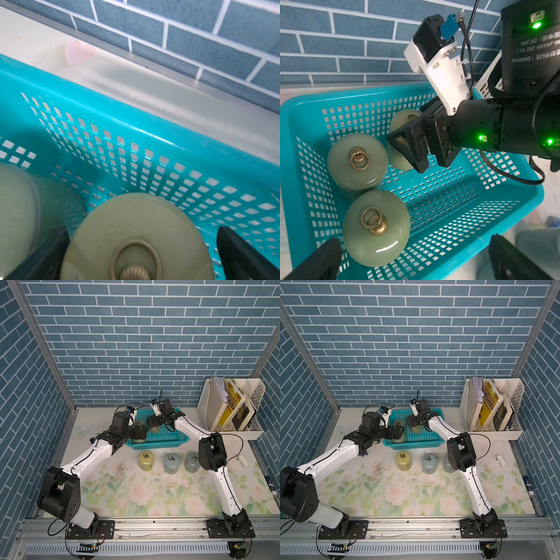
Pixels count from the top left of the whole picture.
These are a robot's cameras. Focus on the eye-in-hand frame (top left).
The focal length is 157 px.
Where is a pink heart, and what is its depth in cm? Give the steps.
Location: (79, 52)
Opposite edges: (64, 54), (94, 47)
Apparent size = √((94 - 64)² + (54 - 47)²) = 31 px
Real size ≈ 5.3 cm
Depth = focal length × real size / apparent size = 157 × 5.3 / 31 = 26.8 cm
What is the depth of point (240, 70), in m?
0.216
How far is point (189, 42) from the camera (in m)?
0.231
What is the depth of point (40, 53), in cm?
27.8
